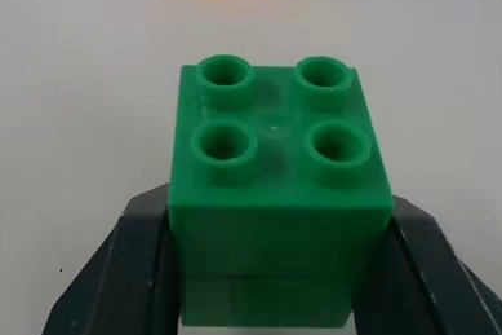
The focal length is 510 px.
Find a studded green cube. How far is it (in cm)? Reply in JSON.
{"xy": [280, 190], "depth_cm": 7.4}
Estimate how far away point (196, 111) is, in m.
0.086
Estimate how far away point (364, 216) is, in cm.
7.3
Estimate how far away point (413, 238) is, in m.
0.072
